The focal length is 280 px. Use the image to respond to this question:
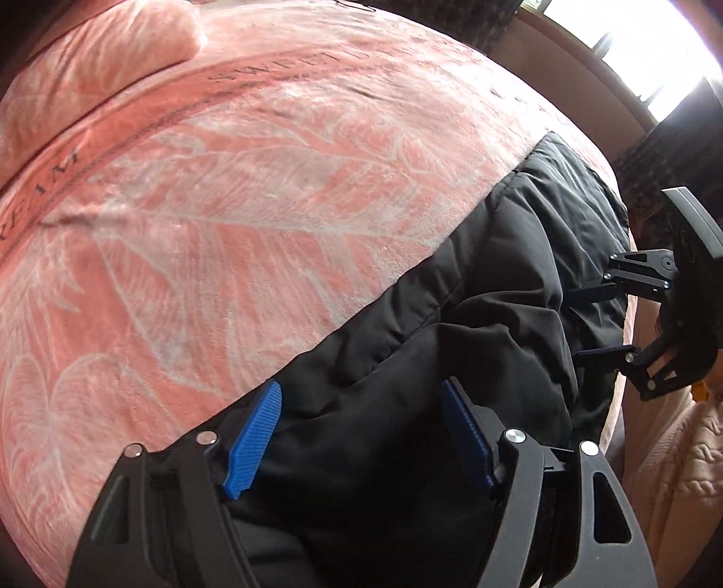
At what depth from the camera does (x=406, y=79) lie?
28.2 centimetres

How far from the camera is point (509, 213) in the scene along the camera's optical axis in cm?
17.9

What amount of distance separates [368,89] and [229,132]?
0.564 ft

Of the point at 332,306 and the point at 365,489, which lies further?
the point at 332,306

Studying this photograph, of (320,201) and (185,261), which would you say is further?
(320,201)

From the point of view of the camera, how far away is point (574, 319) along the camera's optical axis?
0.610 feet

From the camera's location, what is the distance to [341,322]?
0.494ft

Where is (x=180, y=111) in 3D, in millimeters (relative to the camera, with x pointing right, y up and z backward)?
(-175, 190, -176)

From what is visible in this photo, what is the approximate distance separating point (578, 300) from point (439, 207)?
0.14m

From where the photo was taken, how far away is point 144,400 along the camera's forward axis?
107mm

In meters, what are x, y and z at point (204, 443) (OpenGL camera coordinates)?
(-0.048, -0.041, -0.068)

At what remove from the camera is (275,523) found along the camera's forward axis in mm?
100

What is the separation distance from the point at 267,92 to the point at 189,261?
0.20 m

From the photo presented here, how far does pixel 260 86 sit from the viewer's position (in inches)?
8.20

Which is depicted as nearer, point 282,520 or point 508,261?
point 282,520

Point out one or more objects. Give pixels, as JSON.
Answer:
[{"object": "pillow", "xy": [91, 73]}]

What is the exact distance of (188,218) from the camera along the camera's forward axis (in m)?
0.15

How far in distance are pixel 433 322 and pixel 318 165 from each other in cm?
13.6
